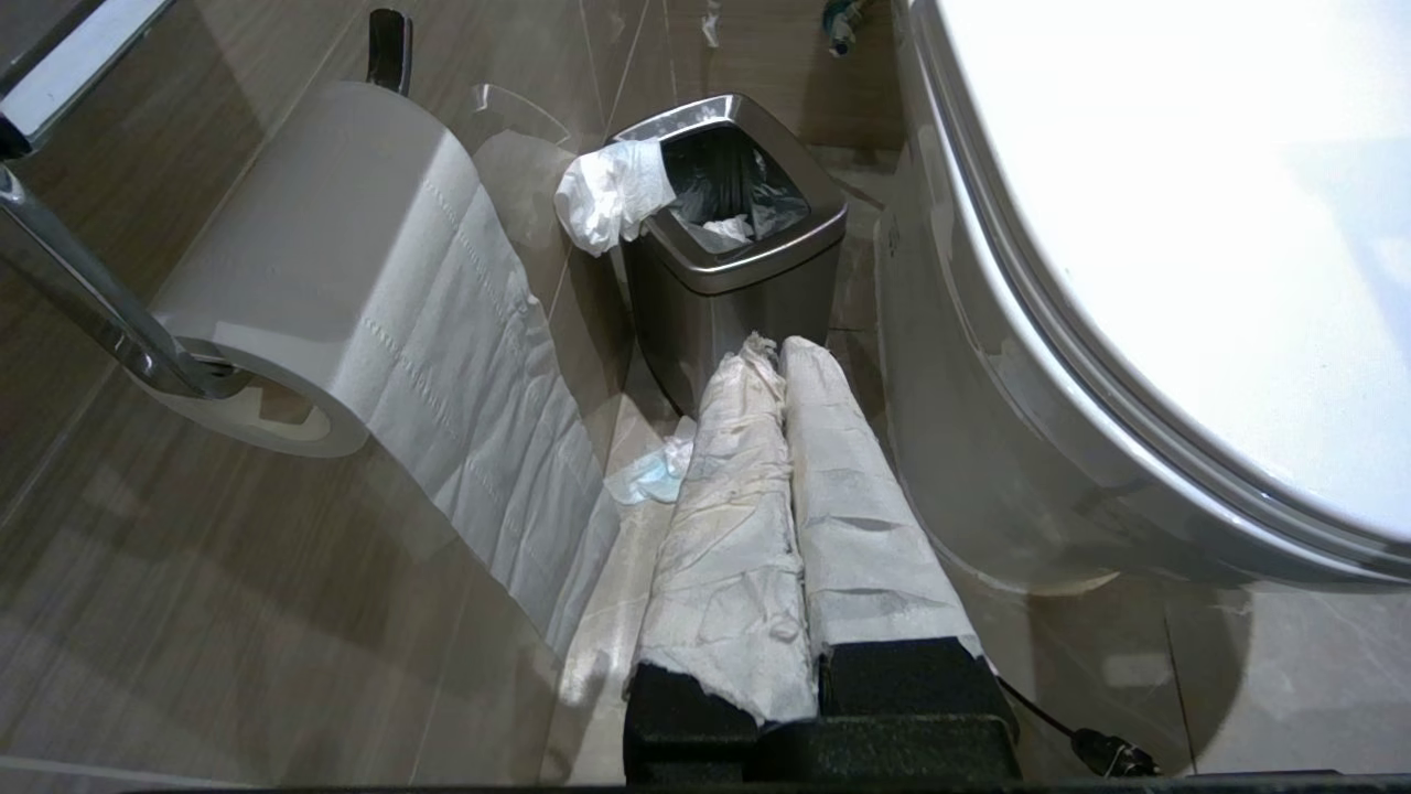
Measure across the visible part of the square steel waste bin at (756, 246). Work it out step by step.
True size ≈ 21.5 cm
Opposite edges: (626, 270), (844, 230)
Size in the image = √((844 − 626)² + (270 − 230)²) = 222 px
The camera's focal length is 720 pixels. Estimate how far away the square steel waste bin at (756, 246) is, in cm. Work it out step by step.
Distance = focal length × true size / size in the image = 720 × 21.5 / 222 = 69.7 cm
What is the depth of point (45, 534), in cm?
19.6
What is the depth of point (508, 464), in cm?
28.5
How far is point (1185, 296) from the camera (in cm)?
37.1
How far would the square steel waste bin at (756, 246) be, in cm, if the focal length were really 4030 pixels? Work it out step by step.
Distance = focal length × true size / size in the image = 4030 × 21.5 / 222 = 390.3 cm
